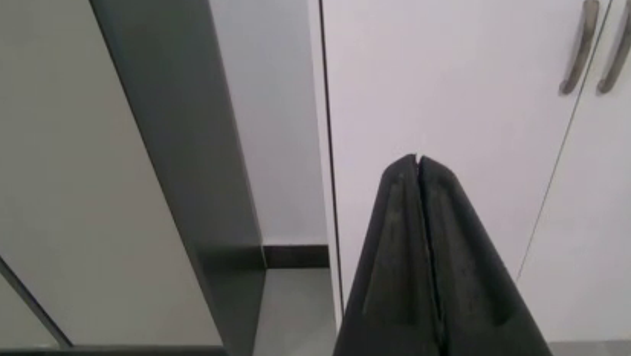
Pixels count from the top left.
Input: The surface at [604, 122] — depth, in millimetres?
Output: Maybe 541 mm.
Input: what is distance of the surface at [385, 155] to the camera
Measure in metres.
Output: Somewhere near 0.591 m.
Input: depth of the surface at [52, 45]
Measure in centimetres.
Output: I'd say 52.4 cm.
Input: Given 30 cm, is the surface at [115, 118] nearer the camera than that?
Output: no
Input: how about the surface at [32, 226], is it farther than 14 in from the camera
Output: yes
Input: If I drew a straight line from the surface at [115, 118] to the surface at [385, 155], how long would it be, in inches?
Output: 11.9 in or so.
